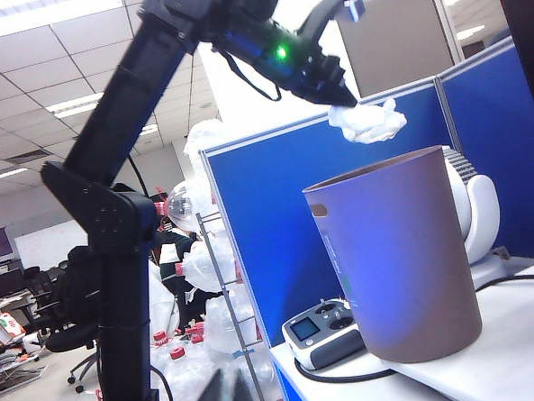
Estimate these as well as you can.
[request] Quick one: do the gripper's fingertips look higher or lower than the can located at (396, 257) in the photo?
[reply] The gripper's fingertips are lower in the photo.
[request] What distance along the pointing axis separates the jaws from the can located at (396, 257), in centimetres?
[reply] Around 34.8cm to go.
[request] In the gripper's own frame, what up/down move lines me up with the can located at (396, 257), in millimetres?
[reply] Move the gripper 229mm down.
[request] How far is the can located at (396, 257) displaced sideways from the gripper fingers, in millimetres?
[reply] Estimate: 163mm to the right.
